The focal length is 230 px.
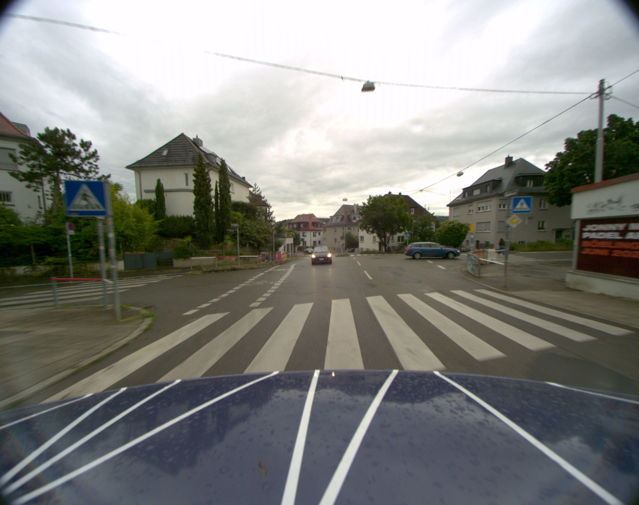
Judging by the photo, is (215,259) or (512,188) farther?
(512,188)

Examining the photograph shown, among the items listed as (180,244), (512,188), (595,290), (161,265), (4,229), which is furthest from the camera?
(512,188)

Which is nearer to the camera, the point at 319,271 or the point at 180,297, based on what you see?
the point at 180,297

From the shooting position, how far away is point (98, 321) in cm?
580

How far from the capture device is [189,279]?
1290cm

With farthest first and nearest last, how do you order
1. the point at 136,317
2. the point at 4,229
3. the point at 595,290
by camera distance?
the point at 4,229
the point at 595,290
the point at 136,317

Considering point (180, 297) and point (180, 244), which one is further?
point (180, 244)

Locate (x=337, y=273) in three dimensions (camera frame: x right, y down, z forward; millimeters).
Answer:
(951, 1177, 12830)

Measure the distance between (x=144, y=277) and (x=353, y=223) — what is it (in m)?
53.9

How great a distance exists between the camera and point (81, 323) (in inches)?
224

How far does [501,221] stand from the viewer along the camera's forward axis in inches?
1268

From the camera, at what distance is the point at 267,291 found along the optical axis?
9148mm

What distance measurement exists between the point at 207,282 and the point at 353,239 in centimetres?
4986

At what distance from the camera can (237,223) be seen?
2106cm

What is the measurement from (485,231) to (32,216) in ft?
158

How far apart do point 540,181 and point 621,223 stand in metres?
34.4

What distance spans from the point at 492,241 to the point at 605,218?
2991 cm

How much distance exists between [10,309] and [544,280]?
67.6ft

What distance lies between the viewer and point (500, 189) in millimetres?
32877

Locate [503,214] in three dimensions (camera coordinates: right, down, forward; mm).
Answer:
(25356, -5223, 32223)

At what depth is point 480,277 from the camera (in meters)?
10.8

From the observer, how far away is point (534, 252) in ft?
71.5

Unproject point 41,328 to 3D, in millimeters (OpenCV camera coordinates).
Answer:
(-6559, 1779, 5392)
